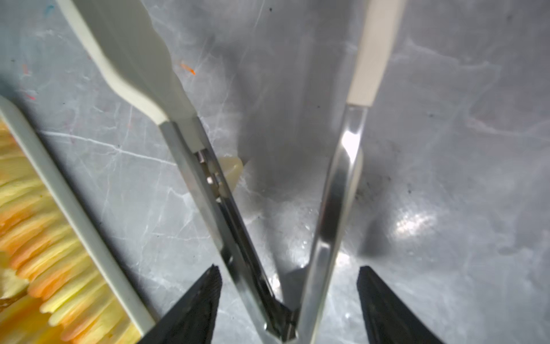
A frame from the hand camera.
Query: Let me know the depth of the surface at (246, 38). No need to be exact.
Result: Approx. 0.10 m
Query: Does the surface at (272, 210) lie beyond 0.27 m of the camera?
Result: No
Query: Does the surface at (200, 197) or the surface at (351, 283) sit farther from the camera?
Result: The surface at (351, 283)
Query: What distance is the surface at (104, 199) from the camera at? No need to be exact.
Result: Approx. 0.15 m
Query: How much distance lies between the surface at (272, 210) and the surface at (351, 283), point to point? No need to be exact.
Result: Approx. 0.06 m
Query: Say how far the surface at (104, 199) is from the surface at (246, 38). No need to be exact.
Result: Approx. 0.16 m
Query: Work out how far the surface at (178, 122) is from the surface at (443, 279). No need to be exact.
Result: Approx. 0.14 m
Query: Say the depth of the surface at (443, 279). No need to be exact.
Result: Approx. 0.10 m
